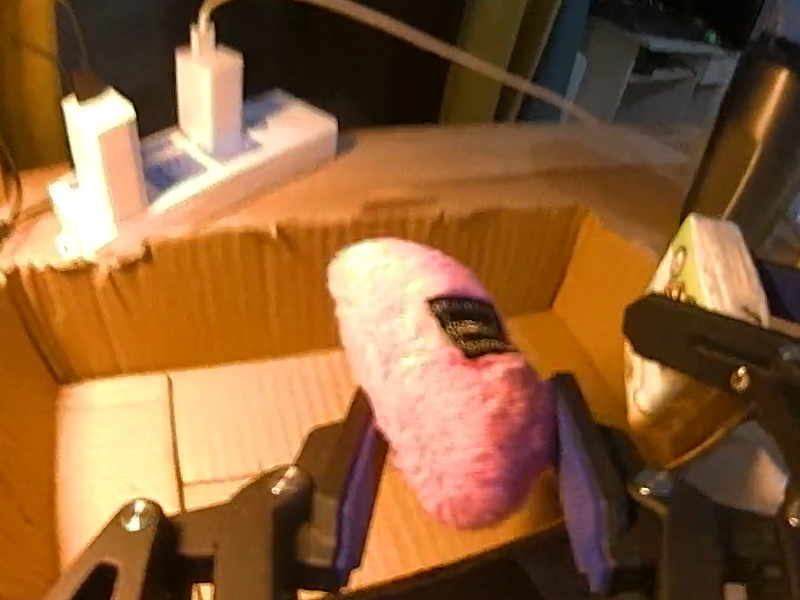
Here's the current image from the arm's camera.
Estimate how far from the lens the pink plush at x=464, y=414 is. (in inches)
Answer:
3.6in
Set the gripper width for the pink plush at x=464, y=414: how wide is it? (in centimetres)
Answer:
3.2cm
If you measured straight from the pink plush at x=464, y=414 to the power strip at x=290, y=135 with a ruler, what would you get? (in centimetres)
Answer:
27.0cm
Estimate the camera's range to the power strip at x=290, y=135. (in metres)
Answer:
0.310m
